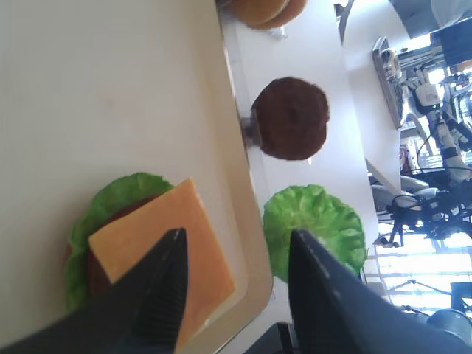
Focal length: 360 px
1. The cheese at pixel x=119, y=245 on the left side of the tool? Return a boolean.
true
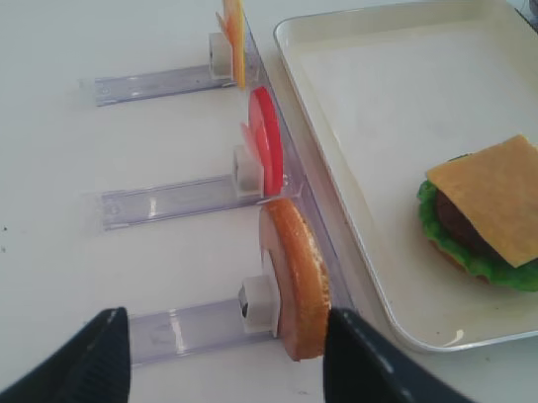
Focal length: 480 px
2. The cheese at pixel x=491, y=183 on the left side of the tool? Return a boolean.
false
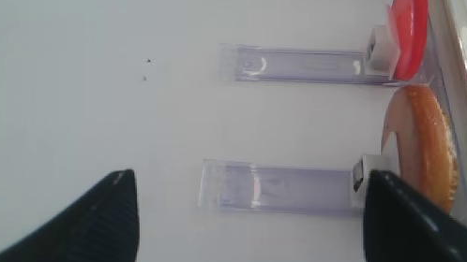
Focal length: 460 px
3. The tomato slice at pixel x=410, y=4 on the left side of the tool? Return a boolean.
false
